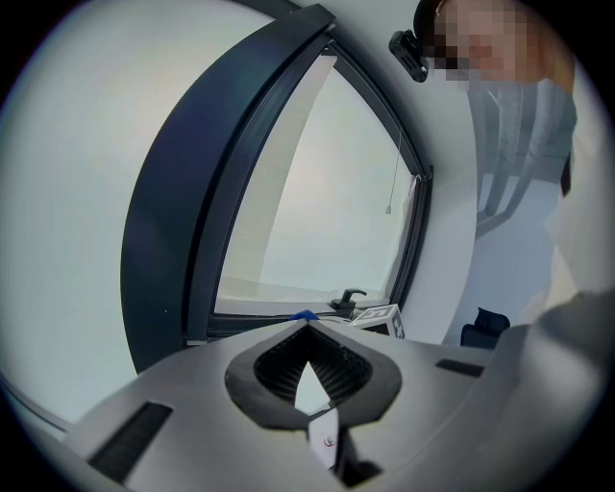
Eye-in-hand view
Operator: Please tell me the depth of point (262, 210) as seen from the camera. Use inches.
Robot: approx. 10.9in
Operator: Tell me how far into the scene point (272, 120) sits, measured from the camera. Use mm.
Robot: approx. 172mm
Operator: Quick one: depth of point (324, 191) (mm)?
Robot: approx. 352mm
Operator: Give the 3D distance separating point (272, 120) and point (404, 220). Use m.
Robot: approx. 0.731m
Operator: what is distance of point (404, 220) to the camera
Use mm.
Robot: approx. 652mm
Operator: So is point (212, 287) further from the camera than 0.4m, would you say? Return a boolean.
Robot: false
